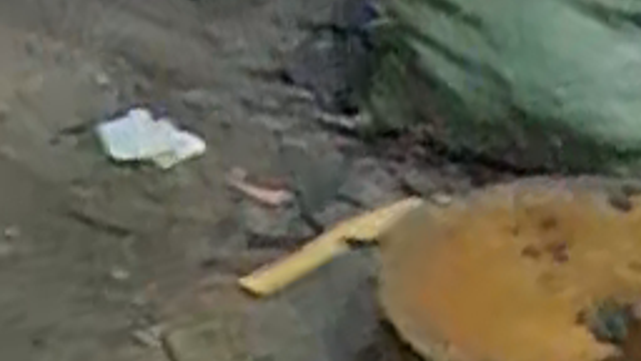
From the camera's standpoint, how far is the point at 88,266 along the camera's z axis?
48.60 inches

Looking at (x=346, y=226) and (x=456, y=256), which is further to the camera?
(x=346, y=226)

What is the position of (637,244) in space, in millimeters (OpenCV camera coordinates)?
(250, 50, 1163)

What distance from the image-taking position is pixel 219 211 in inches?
55.33

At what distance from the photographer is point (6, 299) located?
122.7cm

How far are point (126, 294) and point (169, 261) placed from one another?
0.107m

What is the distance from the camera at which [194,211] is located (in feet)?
4.559

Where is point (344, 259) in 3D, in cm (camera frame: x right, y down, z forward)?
(2.1, 7.0, 129.4)

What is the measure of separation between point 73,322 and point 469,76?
59.3 centimetres

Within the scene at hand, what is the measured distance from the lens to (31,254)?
1.244 metres

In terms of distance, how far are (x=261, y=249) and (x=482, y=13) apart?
521 millimetres

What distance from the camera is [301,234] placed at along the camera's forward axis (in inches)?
54.40

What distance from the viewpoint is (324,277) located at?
1269 millimetres

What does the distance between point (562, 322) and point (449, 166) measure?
55.0 cm

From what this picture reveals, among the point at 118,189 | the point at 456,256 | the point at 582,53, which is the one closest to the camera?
the point at 456,256

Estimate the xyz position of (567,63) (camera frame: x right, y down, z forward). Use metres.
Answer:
(0.281, -0.133, 1.674)

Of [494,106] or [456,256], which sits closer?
[456,256]

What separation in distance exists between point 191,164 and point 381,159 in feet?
0.675

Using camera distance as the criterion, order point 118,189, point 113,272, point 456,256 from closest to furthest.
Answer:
point 456,256 < point 113,272 < point 118,189

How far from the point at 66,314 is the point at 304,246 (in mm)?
227

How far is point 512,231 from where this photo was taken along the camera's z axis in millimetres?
1209

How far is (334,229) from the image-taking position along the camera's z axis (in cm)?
132.0
